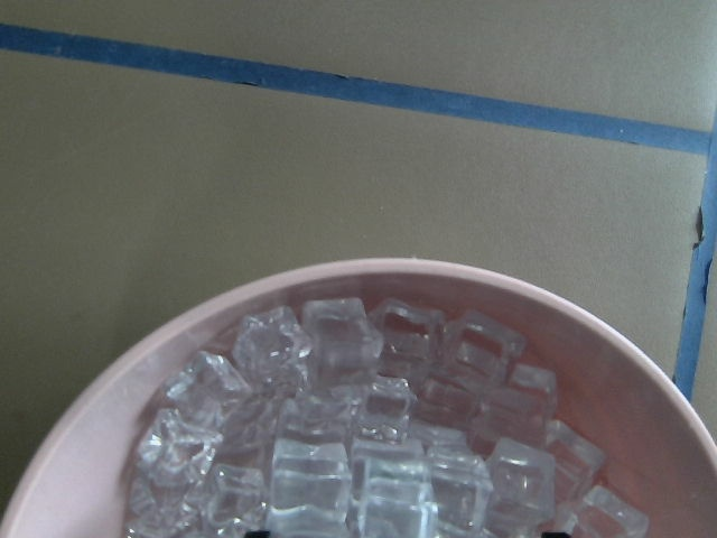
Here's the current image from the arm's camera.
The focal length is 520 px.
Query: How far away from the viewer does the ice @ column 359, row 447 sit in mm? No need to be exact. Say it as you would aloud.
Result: one hundred seventy-three millimetres
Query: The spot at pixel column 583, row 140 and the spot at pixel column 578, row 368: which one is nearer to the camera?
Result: the spot at pixel column 578, row 368
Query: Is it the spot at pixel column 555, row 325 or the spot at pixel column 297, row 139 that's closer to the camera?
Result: the spot at pixel column 555, row 325
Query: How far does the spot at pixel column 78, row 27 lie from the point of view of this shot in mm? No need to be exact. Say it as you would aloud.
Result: two hundred thirteen millimetres
